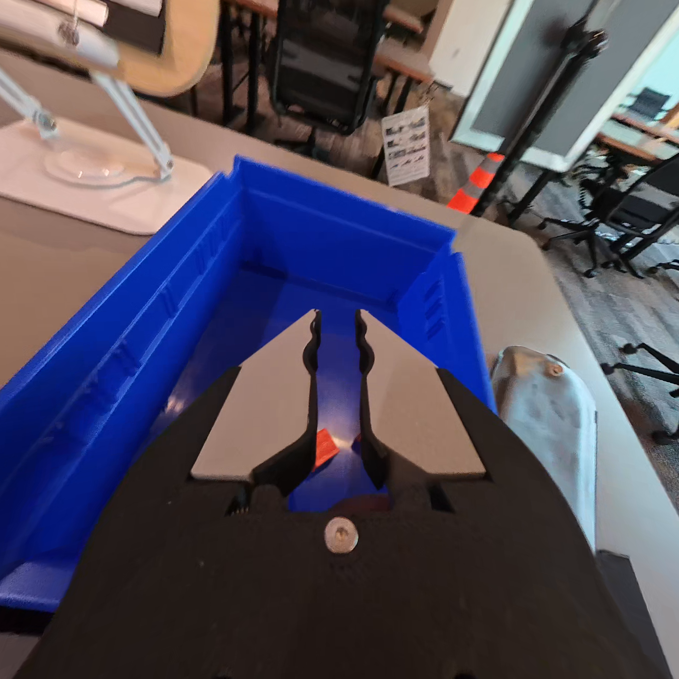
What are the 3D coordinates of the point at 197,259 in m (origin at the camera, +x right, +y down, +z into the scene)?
(-0.106, -0.060, 0.213)

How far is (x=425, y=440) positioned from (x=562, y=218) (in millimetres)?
3810

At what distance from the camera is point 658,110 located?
11.160 ft

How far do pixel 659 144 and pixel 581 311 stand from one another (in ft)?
5.14

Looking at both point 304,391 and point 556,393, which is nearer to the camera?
point 304,391

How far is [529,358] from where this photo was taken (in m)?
0.33

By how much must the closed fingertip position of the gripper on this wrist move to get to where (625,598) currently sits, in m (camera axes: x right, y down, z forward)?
(0.214, 0.208, 0.061)

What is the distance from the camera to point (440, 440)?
0.07 m

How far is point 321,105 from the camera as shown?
1.54 meters

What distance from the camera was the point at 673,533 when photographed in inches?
10.17

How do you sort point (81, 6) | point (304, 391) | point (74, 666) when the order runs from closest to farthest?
point (74, 666) < point (304, 391) < point (81, 6)

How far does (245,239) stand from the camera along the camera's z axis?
0.30m

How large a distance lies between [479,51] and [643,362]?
588.4 cm

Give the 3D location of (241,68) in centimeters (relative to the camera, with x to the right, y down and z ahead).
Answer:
(-99.0, -273.8, 287.4)

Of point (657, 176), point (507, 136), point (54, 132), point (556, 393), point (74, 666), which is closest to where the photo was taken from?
point (74, 666)

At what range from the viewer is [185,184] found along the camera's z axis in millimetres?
364

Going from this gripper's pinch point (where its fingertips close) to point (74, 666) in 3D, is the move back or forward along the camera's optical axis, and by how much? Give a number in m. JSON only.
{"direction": "back", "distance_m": 0.116}

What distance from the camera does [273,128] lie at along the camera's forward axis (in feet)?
7.64

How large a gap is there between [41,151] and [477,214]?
2.228 feet

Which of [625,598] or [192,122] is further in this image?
[192,122]

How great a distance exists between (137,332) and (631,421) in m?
2.08

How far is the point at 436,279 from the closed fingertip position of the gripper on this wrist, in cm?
15.3

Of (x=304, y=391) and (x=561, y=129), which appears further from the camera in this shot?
(x=561, y=129)

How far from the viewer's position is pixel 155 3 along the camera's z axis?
0.599 ft

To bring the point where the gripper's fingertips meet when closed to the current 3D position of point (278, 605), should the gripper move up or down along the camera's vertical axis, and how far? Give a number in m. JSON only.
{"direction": "down", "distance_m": 0.054}

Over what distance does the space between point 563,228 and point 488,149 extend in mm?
2995

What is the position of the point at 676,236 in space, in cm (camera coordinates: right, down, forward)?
(392.0, -119.4, 331.2)
